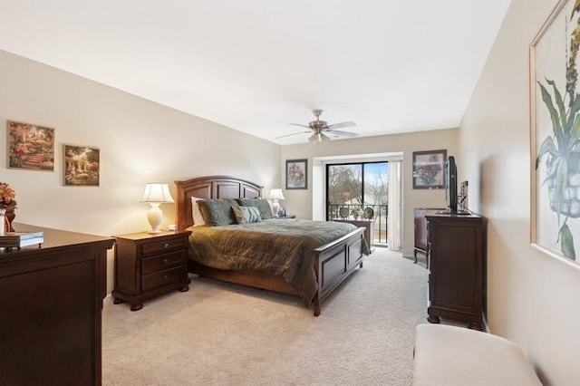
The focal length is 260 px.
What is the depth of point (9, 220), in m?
1.352
